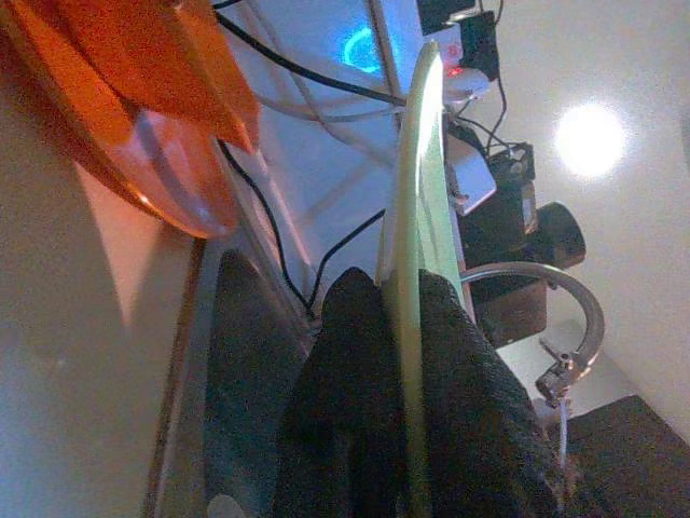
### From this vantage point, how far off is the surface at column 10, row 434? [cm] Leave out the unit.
10.5

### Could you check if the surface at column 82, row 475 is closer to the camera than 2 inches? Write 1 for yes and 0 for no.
0

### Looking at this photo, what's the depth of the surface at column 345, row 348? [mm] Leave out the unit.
67

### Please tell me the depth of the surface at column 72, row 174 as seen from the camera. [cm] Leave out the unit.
16.5

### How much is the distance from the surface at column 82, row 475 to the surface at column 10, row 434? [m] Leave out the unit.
0.026

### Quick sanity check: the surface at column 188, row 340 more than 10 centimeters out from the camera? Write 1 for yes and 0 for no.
1

